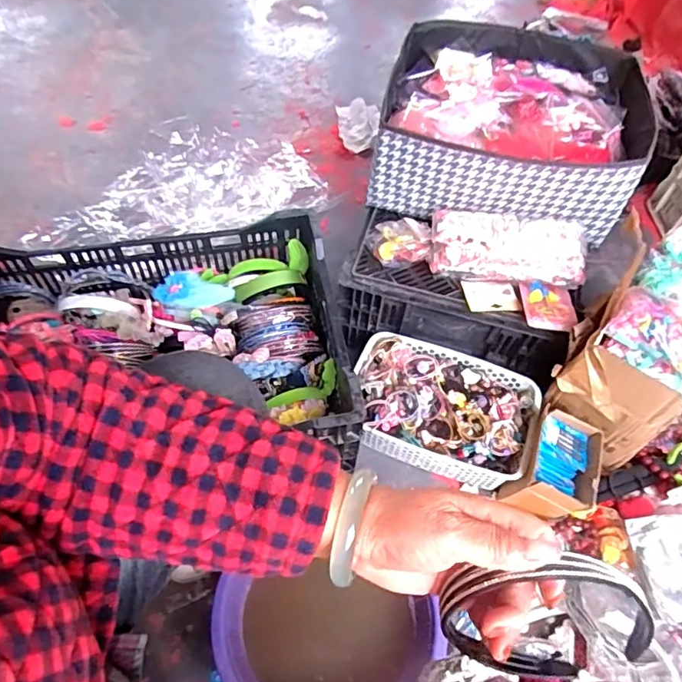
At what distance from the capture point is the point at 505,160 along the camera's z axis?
2.517 feet

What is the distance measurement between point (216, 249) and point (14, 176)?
807 mm

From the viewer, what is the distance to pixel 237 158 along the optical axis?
115.0 centimetres

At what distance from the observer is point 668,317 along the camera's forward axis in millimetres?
691

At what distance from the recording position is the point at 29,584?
0.789 feet

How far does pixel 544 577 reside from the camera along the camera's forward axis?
0.283 meters

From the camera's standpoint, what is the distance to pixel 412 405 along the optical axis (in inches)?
32.15

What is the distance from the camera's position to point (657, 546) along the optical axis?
0.762 meters

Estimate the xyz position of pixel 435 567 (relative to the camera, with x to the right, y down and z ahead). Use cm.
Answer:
(5.3, 12.8, 28.8)

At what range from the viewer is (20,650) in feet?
0.686

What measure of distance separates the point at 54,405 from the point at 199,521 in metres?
0.110

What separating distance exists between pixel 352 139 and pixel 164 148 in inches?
19.99

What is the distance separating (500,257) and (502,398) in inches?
8.96

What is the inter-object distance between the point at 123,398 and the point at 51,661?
14.5 centimetres

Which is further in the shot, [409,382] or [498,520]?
[409,382]

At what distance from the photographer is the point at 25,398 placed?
0.901ft

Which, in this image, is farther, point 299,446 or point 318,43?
point 318,43

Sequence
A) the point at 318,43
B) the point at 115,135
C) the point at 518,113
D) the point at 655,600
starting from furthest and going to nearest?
the point at 318,43 > the point at 115,135 > the point at 518,113 > the point at 655,600

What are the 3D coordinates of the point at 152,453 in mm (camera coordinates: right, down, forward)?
(-114, 68, 305)

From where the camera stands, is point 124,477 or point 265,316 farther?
point 265,316

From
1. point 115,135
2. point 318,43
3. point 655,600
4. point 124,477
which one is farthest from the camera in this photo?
point 318,43

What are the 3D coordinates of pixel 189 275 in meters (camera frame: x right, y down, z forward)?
(-0.263, -0.113, 0.892)

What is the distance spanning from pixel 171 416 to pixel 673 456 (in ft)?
2.783
